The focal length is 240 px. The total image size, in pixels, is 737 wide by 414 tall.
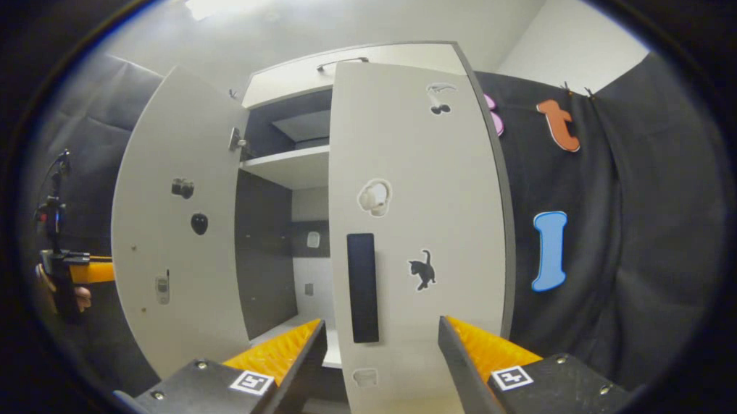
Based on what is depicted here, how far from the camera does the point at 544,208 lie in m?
0.623

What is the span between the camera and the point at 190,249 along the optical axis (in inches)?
11.33

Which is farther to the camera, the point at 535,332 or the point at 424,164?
the point at 535,332

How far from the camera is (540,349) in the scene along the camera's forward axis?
0.543 metres

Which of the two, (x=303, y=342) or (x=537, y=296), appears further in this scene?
(x=537, y=296)

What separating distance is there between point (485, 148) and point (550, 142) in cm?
61.8

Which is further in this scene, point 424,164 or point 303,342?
point 424,164

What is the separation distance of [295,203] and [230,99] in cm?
38.7

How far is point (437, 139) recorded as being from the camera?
0.306 metres

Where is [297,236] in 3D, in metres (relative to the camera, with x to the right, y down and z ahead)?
(-0.207, 0.094, 0.648)

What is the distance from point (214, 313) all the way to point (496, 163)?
0.553 m

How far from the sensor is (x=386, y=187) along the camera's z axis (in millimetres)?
281

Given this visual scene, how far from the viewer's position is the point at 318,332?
122 mm

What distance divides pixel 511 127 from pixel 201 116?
2.944ft

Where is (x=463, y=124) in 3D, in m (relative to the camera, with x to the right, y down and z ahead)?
(0.145, -0.150, 0.321)

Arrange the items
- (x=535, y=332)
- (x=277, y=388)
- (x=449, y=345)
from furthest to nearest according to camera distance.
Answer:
(x=535, y=332) → (x=449, y=345) → (x=277, y=388)

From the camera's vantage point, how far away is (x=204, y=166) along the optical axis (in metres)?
0.334

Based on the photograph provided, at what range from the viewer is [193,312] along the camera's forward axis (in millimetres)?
255

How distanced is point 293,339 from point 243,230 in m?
0.401

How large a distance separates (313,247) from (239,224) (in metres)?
0.254

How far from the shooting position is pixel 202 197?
0.328 meters

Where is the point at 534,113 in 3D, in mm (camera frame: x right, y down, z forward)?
(634, -434, 667)

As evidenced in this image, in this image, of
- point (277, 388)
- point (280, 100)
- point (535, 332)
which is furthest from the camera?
point (535, 332)
